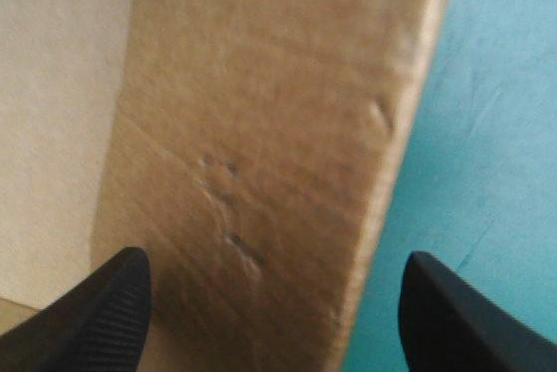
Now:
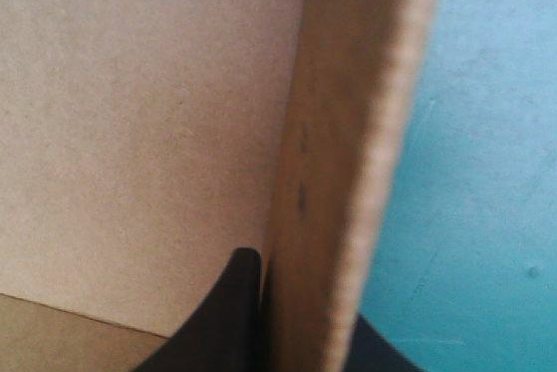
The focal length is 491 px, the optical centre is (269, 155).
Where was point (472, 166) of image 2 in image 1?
[530, 154]
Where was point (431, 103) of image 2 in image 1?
[499, 93]
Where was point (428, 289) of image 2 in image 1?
[476, 266]
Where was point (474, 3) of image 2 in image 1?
[548, 6]
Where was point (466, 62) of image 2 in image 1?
[535, 58]
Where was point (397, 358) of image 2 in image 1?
on the gripper
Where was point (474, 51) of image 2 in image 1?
[543, 49]
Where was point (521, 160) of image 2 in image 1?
out of view
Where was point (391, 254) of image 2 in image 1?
[444, 230]
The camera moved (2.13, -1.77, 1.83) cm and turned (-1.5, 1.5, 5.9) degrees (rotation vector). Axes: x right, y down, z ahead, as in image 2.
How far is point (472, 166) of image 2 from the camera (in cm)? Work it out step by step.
In image 1: (530, 154)
Lens distortion: small
Corrected for the turn = (530, 154) rotated by (1.5, -1.5, -5.9) degrees = (512, 115)
Shift in y = 115 - 166 = -51 px
Pixels from centre = 115 - 155 = -40 px
Depth = (focal length * move down - pixels from centre * move ahead) / shift = (491 * (-1.77) - (-40) * 1.83) / (-51) = (-869.07 - (-73.2)) / (-51) = -795.87 / (-51) = 15.6 cm
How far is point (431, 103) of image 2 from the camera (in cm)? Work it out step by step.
In image 1: (499, 93)
Lens distortion: small
Corrected for the turn = (499, 93) rotated by (1.5, -1.5, -5.9) degrees = (476, 58)
Shift in x = 476 - 431 = 45 px
Pixels from centre = 476 - 269 = 207 px
Depth = (focal length * move right - pixels from centre * move ahead) / shift = (491 * 2.13 - 207 * 1.83) / 45 = (1045.83 - 378.81) / 45 = 667.02 / 45 = 14.8 cm
